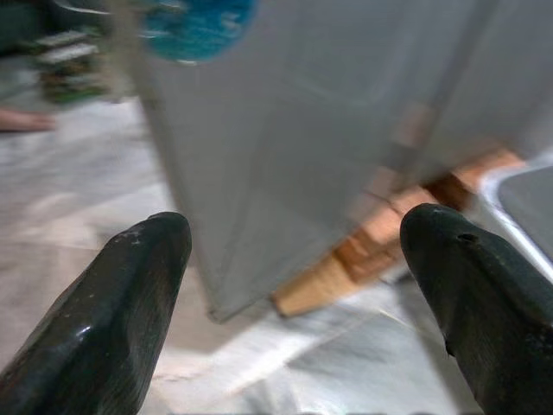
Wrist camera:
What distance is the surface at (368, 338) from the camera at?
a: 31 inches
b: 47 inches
a
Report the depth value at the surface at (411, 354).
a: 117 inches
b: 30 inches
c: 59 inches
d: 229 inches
b
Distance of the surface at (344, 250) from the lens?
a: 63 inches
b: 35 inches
b
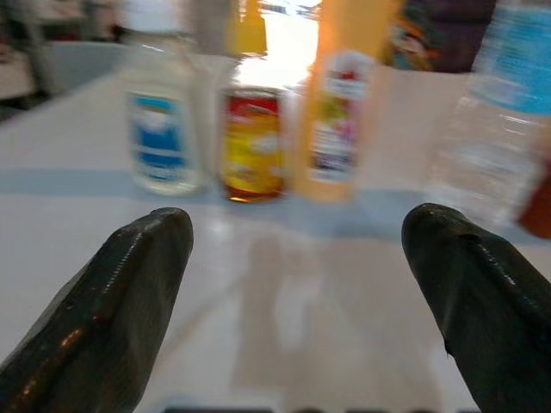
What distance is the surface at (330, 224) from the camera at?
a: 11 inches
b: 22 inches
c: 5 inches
a
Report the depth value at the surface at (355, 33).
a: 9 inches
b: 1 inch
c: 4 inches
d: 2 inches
a
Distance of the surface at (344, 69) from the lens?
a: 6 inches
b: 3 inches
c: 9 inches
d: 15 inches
c
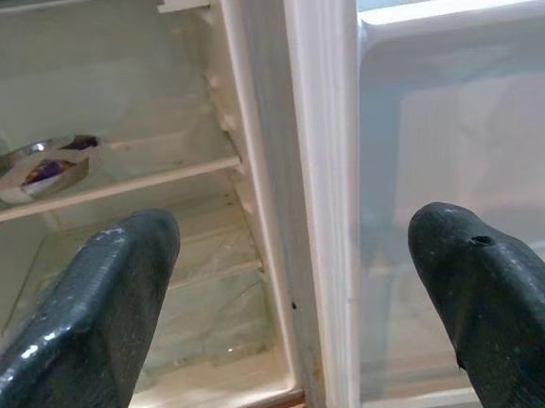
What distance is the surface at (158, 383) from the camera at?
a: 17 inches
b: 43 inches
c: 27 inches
c
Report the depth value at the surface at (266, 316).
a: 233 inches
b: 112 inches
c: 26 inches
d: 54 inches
c
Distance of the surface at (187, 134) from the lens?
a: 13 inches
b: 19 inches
b
